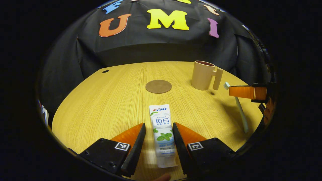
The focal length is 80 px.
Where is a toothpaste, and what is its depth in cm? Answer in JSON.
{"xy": [162, 132], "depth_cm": 12.6}
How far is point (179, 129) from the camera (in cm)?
11.8
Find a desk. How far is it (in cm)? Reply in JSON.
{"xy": [105, 105], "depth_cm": 19.8}
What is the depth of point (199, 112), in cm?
18.0
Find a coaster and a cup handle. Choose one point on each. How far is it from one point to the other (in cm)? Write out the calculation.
Coaster: at (158, 86), depth ≈ 28.5 cm
Cup handle: at (217, 79), depth ≈ 19.7 cm
Difference across the image ≈ 18.2 cm
Depth difference = 28.5 - 19.7 = 8.8 cm
Total distance = sqrt(difference across the image^2 + depth difference^2) = sqrt(18.2^2 + 8.8^2) = 20.2 cm
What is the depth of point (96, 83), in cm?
32.3
